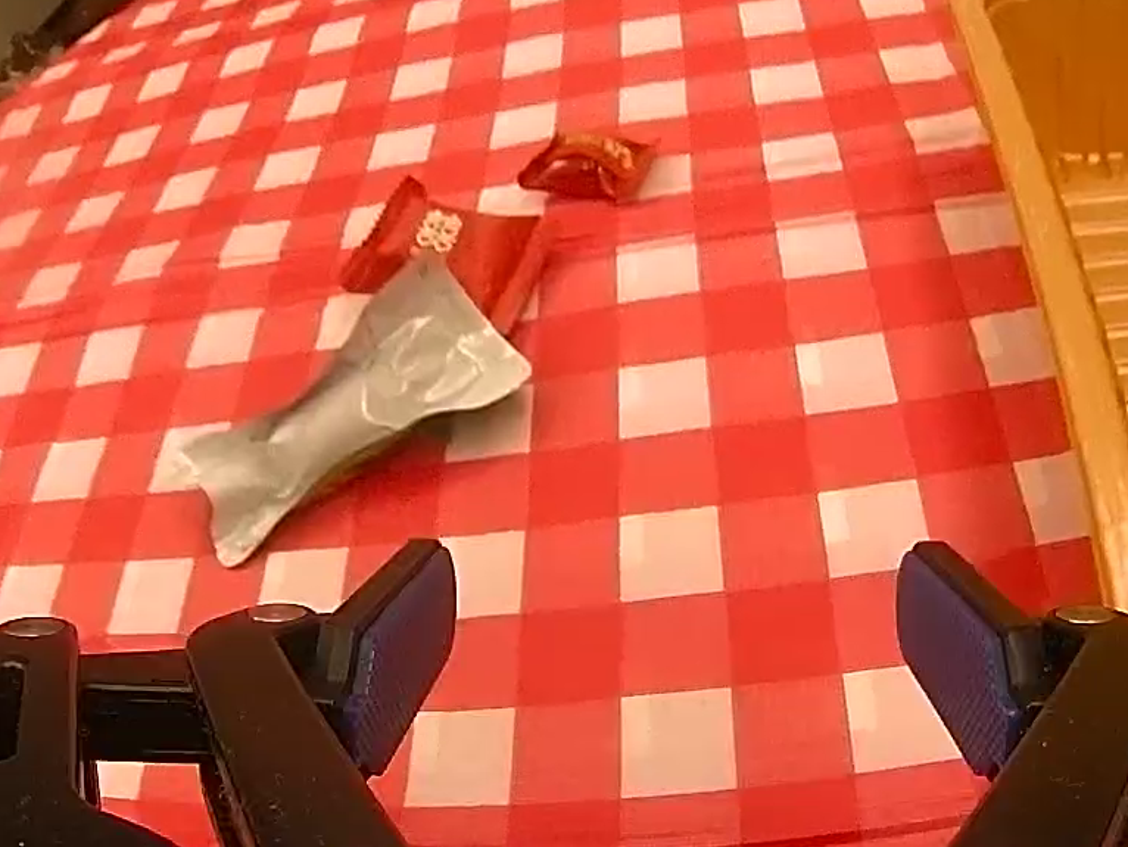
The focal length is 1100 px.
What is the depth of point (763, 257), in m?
0.368
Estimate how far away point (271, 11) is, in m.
0.598
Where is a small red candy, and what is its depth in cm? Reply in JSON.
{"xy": [589, 165], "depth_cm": 39.9}
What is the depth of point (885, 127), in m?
0.409
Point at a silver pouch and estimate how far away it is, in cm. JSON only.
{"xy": [367, 404], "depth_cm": 31.9}
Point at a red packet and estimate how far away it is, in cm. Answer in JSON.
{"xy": [448, 248], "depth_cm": 36.5}
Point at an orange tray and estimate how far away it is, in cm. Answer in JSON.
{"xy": [1035, 165], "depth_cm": 28.0}
